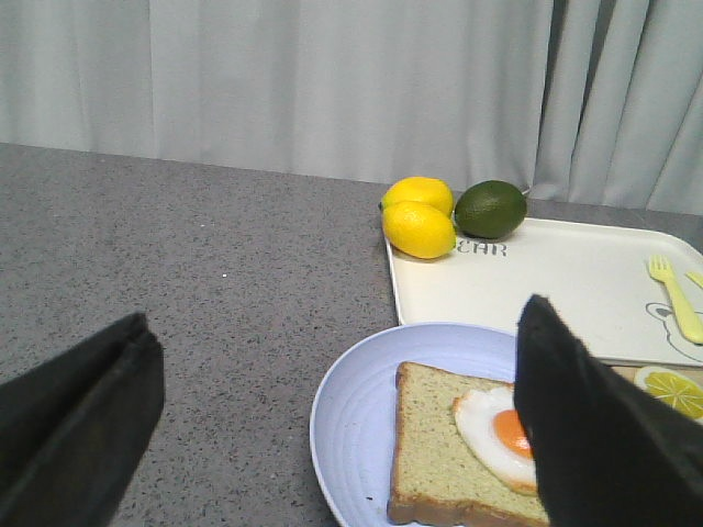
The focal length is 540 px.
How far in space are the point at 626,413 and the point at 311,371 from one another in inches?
13.47

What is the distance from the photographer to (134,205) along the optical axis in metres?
0.602

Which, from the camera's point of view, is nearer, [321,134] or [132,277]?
[132,277]

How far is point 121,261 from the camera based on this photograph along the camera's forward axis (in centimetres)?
49.9

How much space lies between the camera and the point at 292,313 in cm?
46.1

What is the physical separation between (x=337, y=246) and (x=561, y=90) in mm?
362

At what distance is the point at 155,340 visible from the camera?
0.094m

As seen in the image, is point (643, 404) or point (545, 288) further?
point (545, 288)

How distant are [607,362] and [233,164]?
513 millimetres

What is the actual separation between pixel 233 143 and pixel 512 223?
0.373 m

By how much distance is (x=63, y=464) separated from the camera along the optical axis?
0.229 feet

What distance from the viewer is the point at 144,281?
0.477 metres

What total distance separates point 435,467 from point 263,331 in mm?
184

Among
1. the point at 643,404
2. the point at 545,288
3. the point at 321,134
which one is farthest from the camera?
the point at 321,134

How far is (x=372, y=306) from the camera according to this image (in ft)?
1.588

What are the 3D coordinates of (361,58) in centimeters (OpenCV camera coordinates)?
(1.2, -22.6, 67.6)

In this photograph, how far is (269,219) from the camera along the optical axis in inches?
24.23

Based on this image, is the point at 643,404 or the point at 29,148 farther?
the point at 29,148

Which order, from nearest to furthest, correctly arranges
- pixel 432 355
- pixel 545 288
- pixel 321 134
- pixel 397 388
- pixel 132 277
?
pixel 397 388 → pixel 432 355 → pixel 132 277 → pixel 545 288 → pixel 321 134

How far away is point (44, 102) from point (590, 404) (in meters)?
0.763

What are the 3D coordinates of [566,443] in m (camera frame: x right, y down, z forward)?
(0.034, 0.033, 0.087)

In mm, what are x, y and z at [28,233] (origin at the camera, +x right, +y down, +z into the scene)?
(-313, -6, 524)

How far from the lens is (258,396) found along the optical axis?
0.372 m
